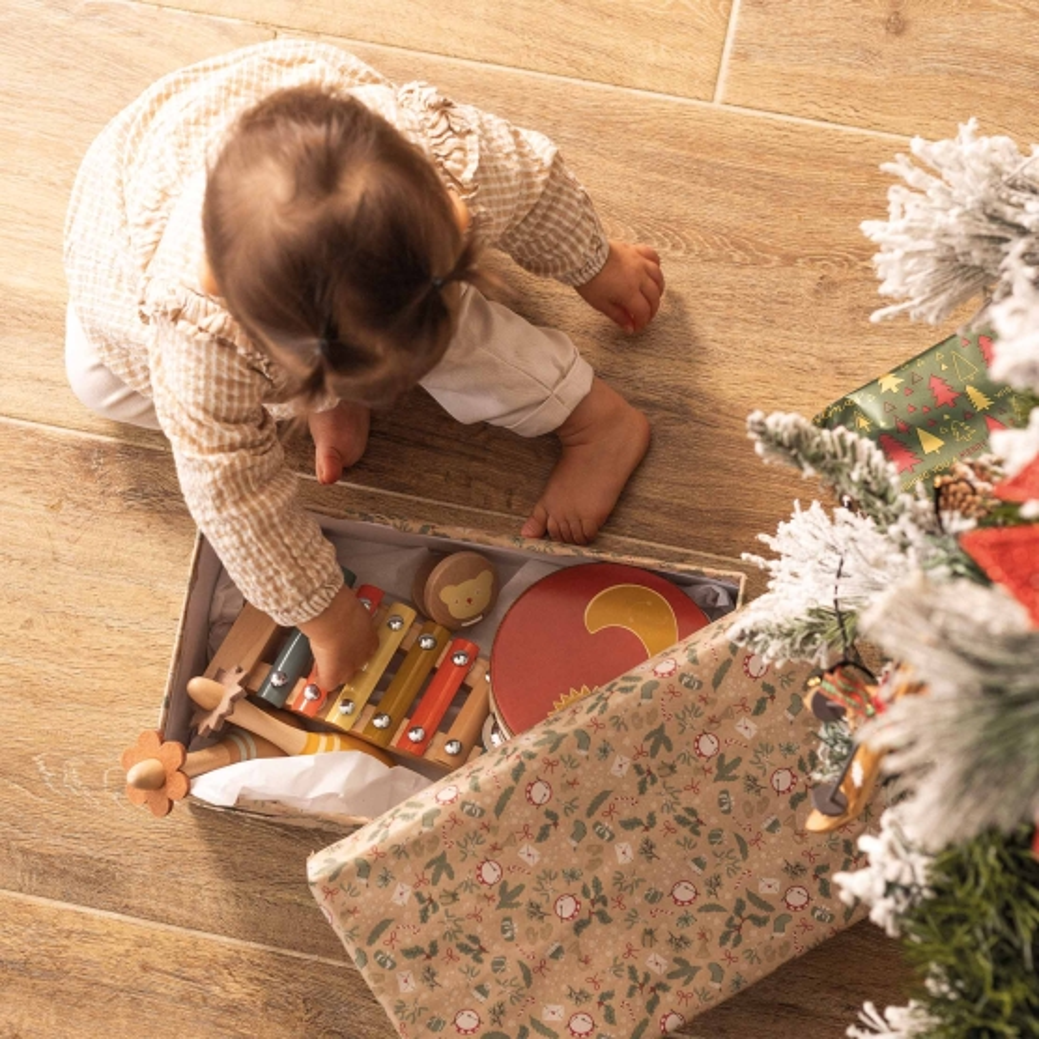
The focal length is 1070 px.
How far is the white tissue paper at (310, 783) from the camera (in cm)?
81.3
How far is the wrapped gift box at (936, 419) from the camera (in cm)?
76.3
